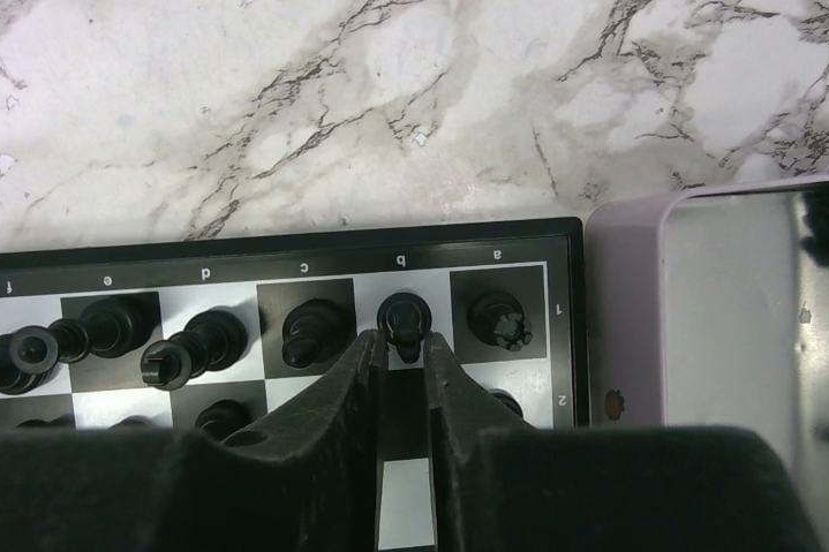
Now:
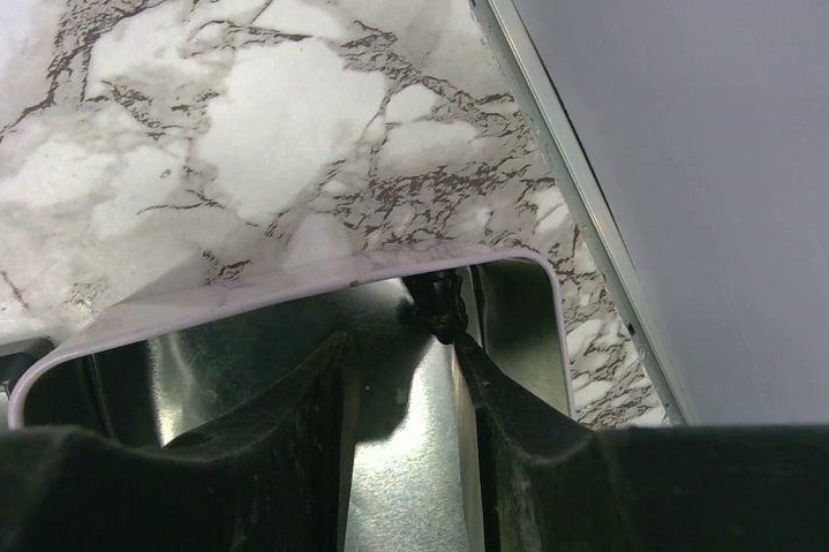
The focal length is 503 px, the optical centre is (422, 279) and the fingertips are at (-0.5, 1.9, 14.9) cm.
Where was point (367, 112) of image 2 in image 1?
[812, 75]
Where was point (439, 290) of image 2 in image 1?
out of view
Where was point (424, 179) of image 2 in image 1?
out of view
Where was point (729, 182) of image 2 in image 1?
out of view
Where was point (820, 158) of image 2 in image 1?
out of view
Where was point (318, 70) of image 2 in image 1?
[780, 41]
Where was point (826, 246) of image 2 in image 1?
out of view
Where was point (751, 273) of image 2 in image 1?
out of view
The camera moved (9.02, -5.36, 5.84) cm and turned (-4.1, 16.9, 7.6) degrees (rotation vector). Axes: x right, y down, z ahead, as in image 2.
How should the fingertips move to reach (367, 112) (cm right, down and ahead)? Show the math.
In image 1: (812, 75)
Lens distortion: small
Corrected for the turn = (812, 75) rotated by (4.1, -16.9, -7.6) degrees = (595, 31)
Parallax in x = 595 - 367 = 228 px
Pixels from centre = 595 - 422 = 173 px
Depth = (focal length × move right - pixels from centre × move ahead) / parallax = (503 × 9.02 - 173 × 5.84) / 228 = (4537.06 - 1010.32) / 228 = 3526.74 / 228 = 15.5 cm
Right of the camera = (x - centre x) × depth / focal length = (367 - 422) × 15.5 / 503 = -1.7 cm
Down from the camera = (y - centre y) × depth / focal length = (112 - 279) × 15.5 / 503 = -5.1 cm
From the fingertips = (right, down, depth) - fingertips = (-1.7, -5.1, 15.5) - (-0.5, 1.9, 14.9) = (-1.2, -7.0, 0.6) cm
Between the fingers? no
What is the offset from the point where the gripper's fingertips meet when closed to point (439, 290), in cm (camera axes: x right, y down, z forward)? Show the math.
In image 1: out of view, so can't triangulate
Depth ≈ 14.9 cm
Right of the camera = (x - centre x) × depth / focal length = (439 - 422) × 14.9 / 503 = 0.5 cm
Down from the camera = (y - centre y) × depth / focal length = (290 - 279) × 14.9 / 503 = 0.3 cm
From the fingertips = (right, down, depth) - fingertips = (0.5, 0.3, 14.9) - (-0.5, 1.9, 14.9) = (1.0, -1.6, 0.0) cm
Between the fingers? maybe
